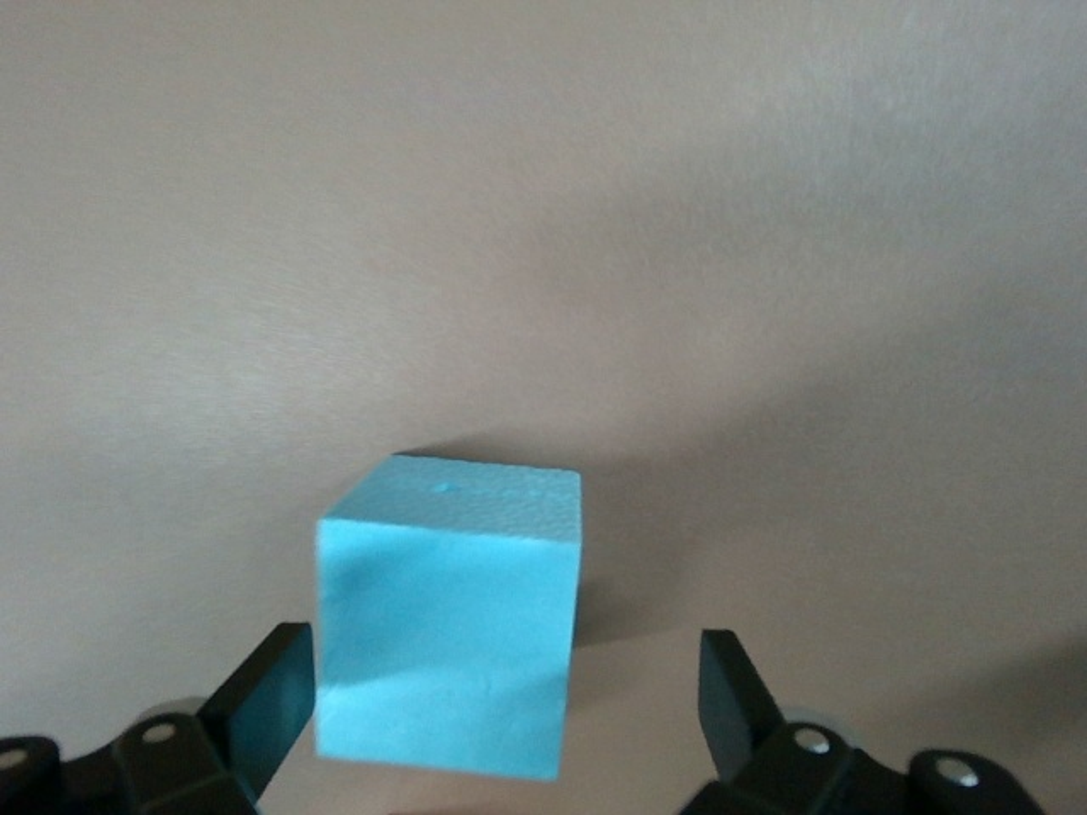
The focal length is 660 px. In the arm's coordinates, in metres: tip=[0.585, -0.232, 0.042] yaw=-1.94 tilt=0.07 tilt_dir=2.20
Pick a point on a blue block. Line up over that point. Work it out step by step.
Blue block: pixel (450, 559)
Going straight down, the gripper lands at: (507, 663)
Gap right in the picture ≈ -0.011 m
Gap up in the picture ≈ 0.032 m
Picture right, in the arm's axes = (cos(yaw), sin(yaw)) = (cos(-1.94), sin(-1.94)) = (-0.361, -0.933)
Picture up, in the arm's axes = (-sin(yaw), cos(yaw)) = (0.933, -0.361)
Move = gap right × picture right + gap up × picture up = -0.011 × (-0.361, -0.933) + 0.032 × (0.933, -0.361) = (0.034, -0.001) m
Goal = tip + move = (0.585, -0.232) + (0.034, -0.001) = (0.619, -0.233) m
Distance to move = √(0.034² + (-0.001)²) = 0.034 m
Lined up already (within 0.02 m)? 0.034 ≥ 0.02, so no
